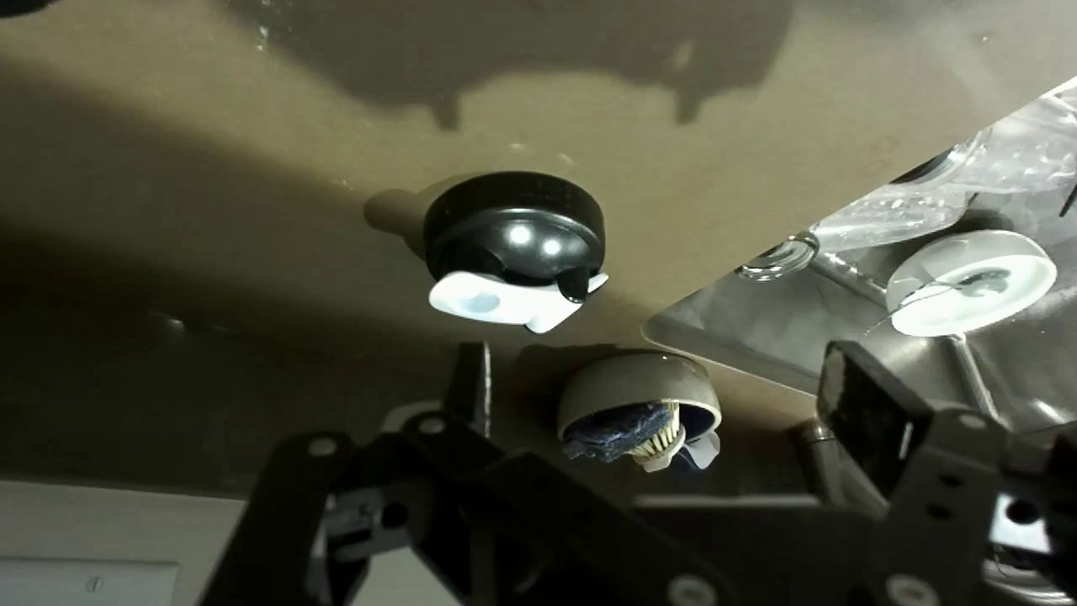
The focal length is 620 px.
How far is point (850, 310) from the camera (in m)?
0.750
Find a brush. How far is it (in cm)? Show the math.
Location: (659, 441)
Endpoints: (642, 465), (679, 416)
Size in the image = sqrt((679 - 642)**2 + (465 - 416)**2) = 61 px
True size ~ 4.9 cm
Distance from the camera = focal length * true size / size in the image = 620 * 4.9 / 61 = 49.8 cm
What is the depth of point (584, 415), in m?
0.467
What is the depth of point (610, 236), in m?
0.339
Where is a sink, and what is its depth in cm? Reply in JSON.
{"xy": [740, 327], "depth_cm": 56.3}
